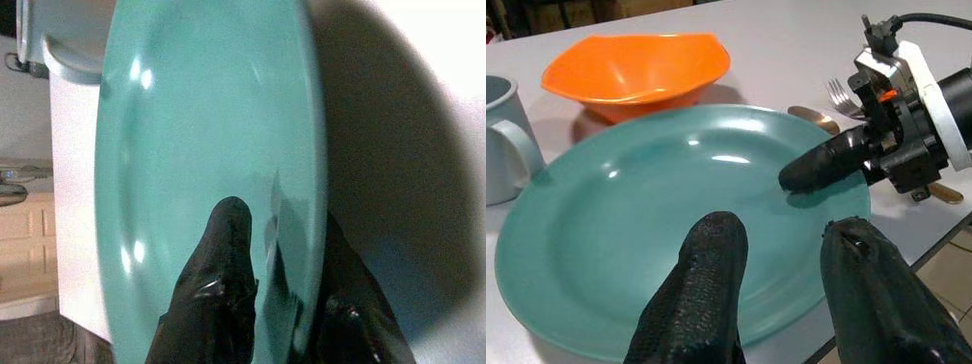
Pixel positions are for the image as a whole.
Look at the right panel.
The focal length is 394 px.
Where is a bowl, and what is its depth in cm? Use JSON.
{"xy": [636, 69], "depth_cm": 42.4}
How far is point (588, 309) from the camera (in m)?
0.201
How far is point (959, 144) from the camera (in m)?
0.210
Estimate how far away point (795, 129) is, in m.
0.300
